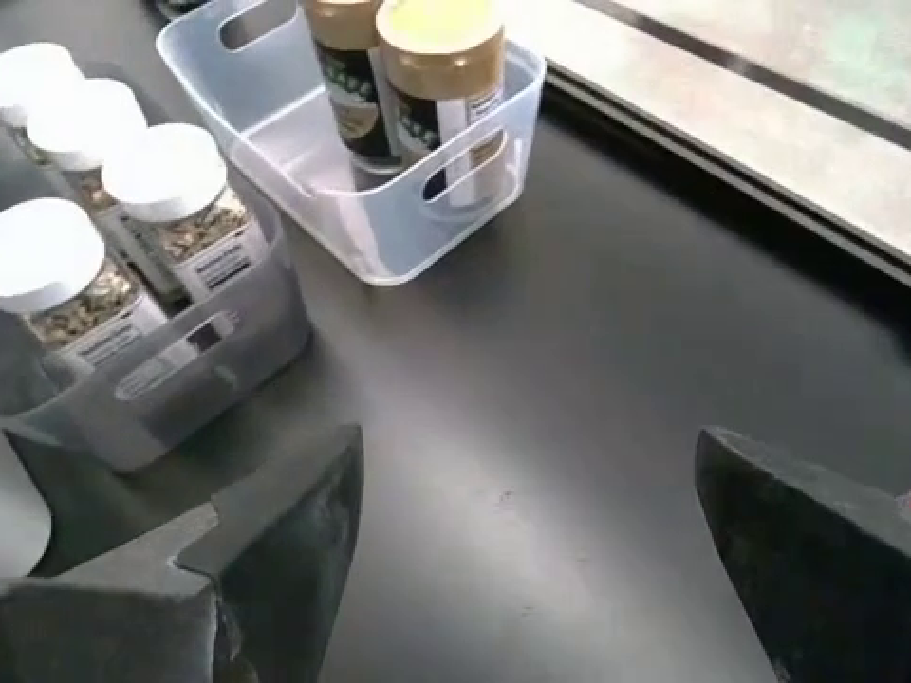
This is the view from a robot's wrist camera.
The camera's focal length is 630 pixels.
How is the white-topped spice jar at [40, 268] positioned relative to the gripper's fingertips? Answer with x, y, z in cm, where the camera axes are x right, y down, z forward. [-17.0, -4.7, 11.8]
